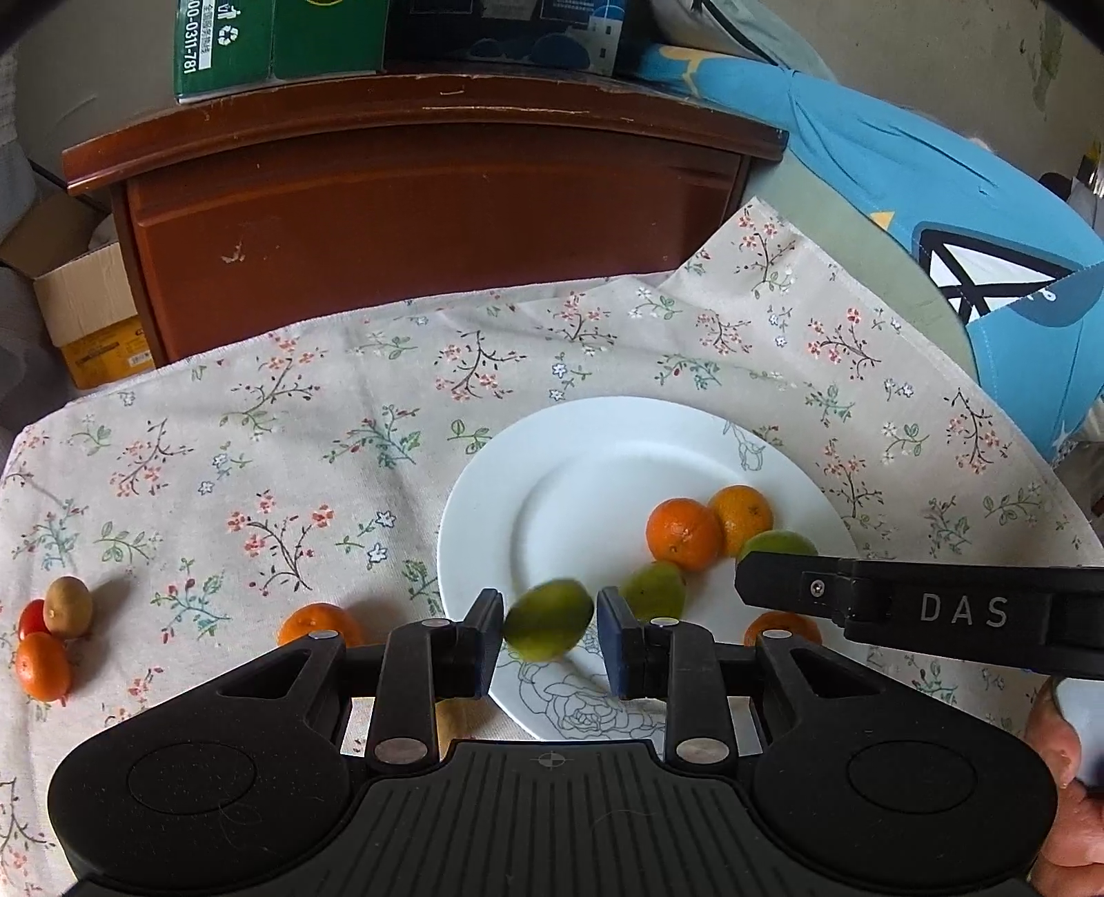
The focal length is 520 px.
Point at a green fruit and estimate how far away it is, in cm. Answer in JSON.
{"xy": [546, 624], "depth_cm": 13.8}
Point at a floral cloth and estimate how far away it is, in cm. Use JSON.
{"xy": [250, 481], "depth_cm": 22.6}
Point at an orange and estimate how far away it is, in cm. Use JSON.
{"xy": [684, 534], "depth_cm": 20.8}
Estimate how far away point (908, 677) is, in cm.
20.2
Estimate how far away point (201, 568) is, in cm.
19.1
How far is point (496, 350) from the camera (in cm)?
30.5
